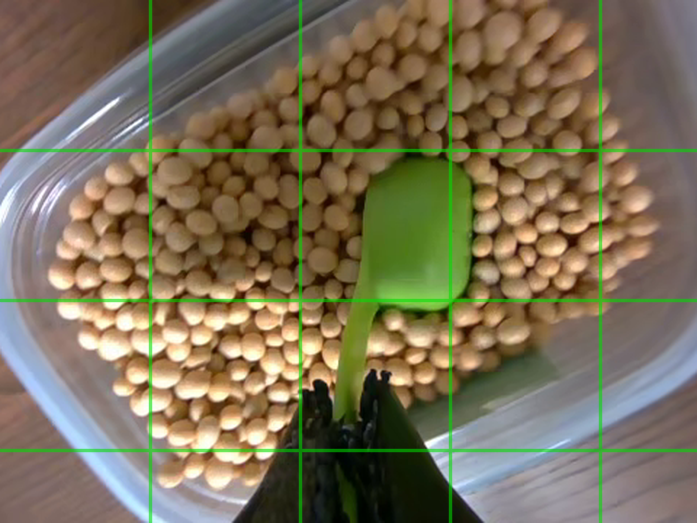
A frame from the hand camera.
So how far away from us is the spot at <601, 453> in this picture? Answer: ~198 millimeters.
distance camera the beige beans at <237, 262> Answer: ~116 millimeters.
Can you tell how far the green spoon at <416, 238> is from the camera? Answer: ~112 millimeters.
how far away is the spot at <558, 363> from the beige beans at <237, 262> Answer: ~84 millimeters.
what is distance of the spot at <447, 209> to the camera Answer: ~113 millimeters.
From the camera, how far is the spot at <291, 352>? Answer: ~124 millimeters.
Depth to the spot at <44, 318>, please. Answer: ~107 millimeters.
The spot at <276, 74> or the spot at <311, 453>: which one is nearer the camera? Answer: The spot at <311, 453>.
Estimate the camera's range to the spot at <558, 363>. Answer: ~119 millimeters.
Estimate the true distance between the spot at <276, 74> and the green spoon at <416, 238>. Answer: ~50 millimeters.
